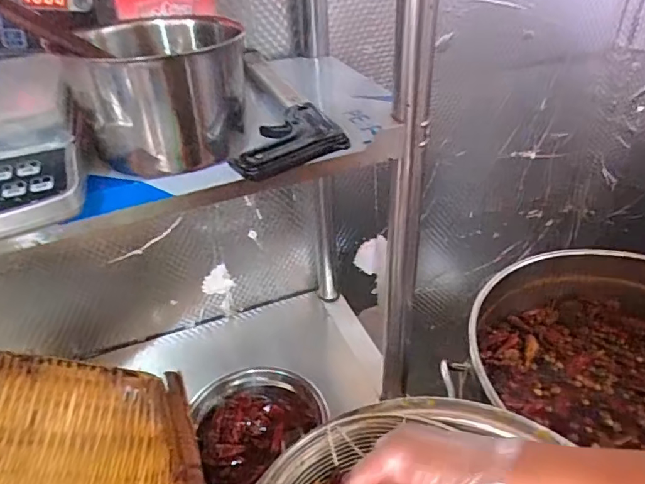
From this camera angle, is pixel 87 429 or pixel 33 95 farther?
pixel 87 429

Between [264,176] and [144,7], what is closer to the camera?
[264,176]

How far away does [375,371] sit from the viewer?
2.642ft

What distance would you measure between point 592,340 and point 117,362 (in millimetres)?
831

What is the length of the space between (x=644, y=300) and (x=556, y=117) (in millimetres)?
395

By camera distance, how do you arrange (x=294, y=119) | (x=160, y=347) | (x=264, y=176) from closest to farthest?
(x=264, y=176) < (x=294, y=119) < (x=160, y=347)

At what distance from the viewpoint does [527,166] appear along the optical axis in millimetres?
1063

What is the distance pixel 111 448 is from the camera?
0.657m

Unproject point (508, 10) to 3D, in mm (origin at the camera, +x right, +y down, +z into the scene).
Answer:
(320, -398, 840)

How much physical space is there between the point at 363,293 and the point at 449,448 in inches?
26.37

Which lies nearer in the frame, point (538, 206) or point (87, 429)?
point (87, 429)

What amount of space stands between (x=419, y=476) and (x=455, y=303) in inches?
33.78

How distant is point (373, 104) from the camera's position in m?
0.523

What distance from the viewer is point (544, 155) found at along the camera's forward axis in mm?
1057

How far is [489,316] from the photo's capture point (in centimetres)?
86.2

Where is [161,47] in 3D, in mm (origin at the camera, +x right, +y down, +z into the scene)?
(-151, -182, 458)

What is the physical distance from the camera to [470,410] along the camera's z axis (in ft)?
1.902

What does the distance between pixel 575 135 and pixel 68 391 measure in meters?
1.058

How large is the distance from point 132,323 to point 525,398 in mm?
672

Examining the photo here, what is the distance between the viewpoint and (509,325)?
865 millimetres

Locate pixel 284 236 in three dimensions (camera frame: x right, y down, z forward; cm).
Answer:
(-7.0, -1.1, 89.2)

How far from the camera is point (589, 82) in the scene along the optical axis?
39.00 inches

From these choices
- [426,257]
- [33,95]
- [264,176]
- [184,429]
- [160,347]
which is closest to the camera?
[264,176]
